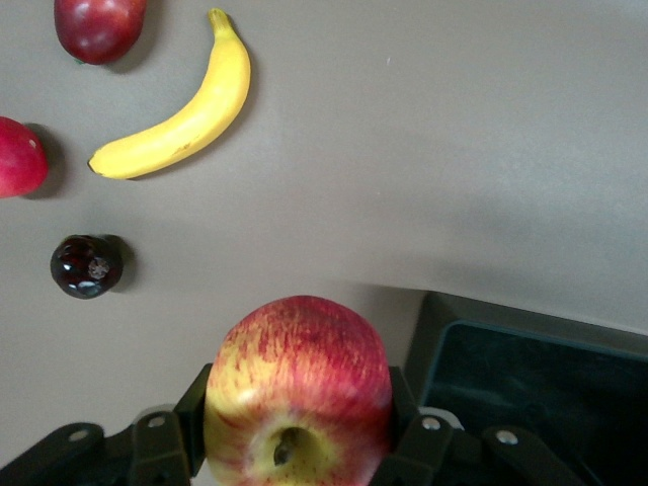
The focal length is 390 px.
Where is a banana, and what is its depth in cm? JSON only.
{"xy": [160, 146], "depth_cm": 35.0}
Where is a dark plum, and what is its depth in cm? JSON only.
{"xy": [86, 263], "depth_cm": 36.1}
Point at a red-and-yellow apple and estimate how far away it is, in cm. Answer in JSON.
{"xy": [298, 400], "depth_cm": 11.6}
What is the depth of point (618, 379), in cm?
42.0
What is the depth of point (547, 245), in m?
0.394
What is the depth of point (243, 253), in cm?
40.6
